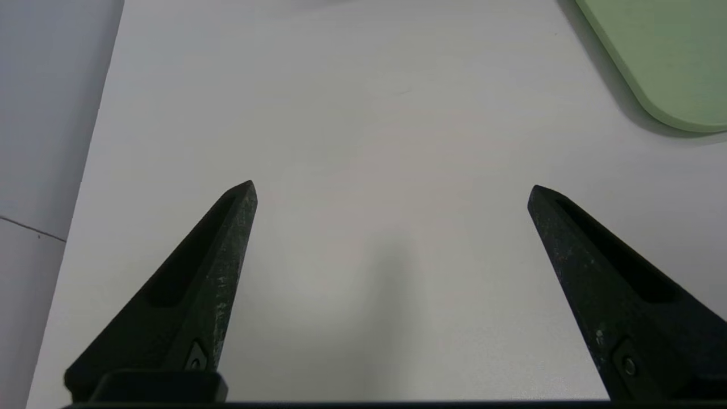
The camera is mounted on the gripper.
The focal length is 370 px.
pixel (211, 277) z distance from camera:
0.083 m
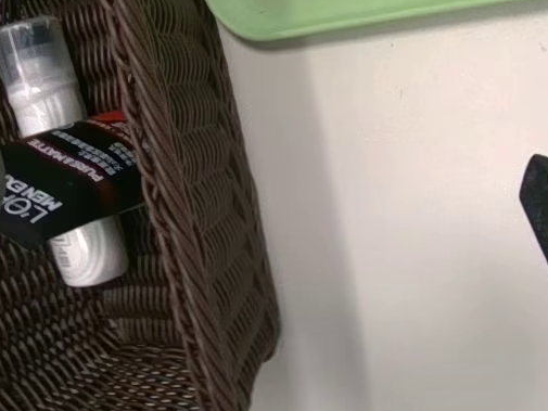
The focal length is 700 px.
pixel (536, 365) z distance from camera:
0.317 m
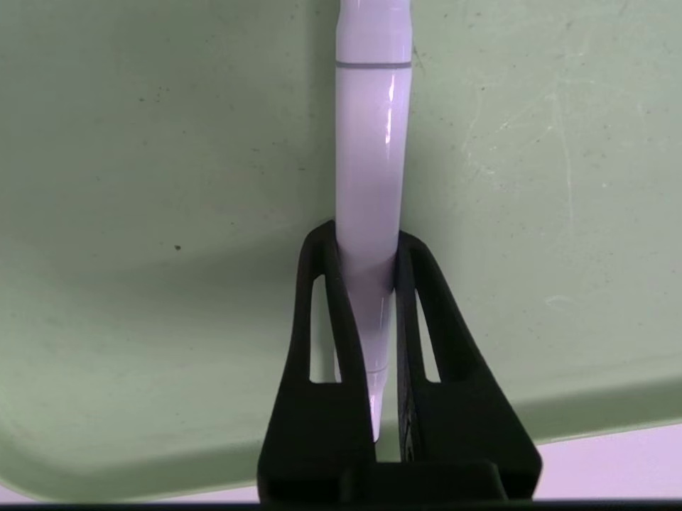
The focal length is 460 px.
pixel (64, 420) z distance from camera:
0.151 m
